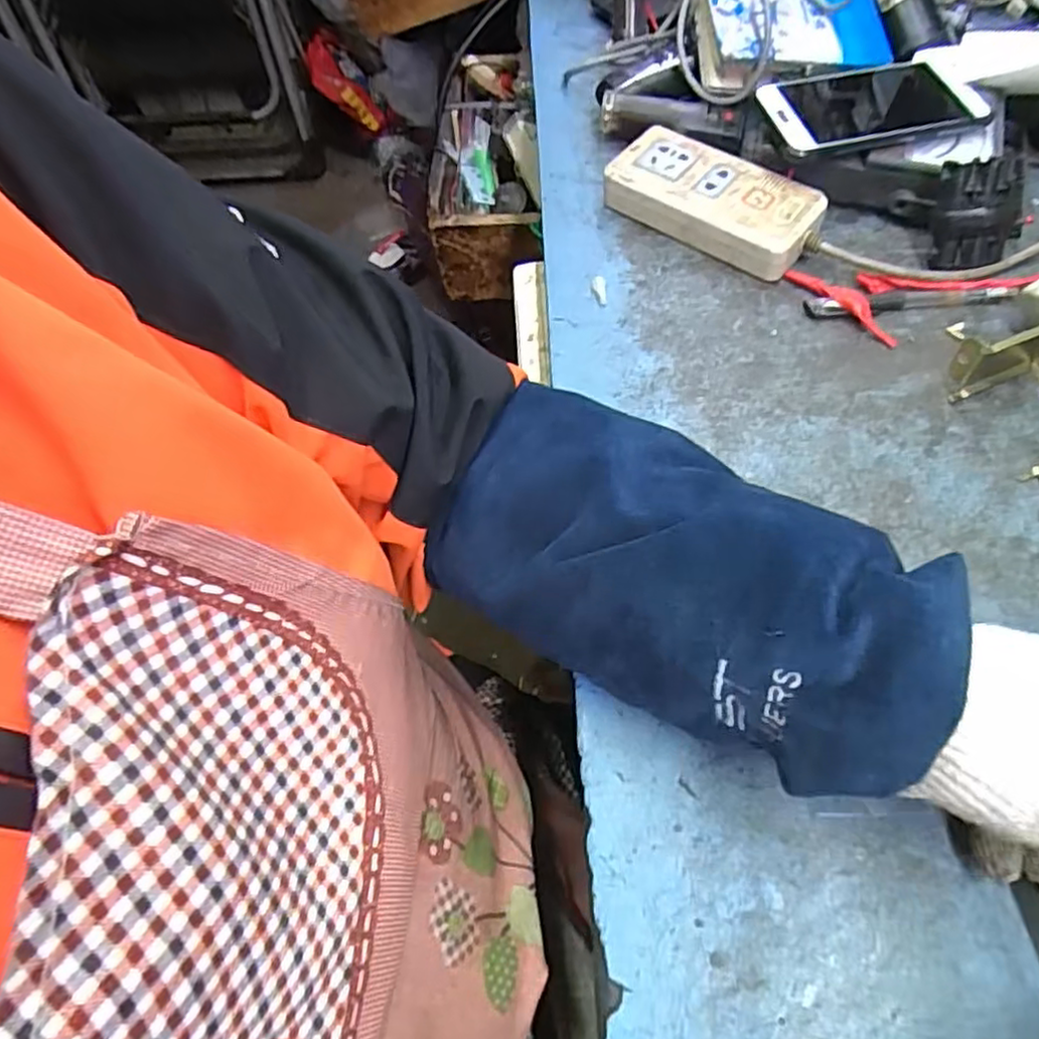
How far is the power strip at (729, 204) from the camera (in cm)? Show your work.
Endpoints: (608, 162), (807, 245)
Physical size ~ 15.3 cm
Size in pixels = sqrt((807 - 608)**2 + (245 - 162)**2) = 216 px
Focal length ~ 680 px
Depth = focal length * physical size / size in pixels = 680 * 15.3 / 216 = 48.2 cm
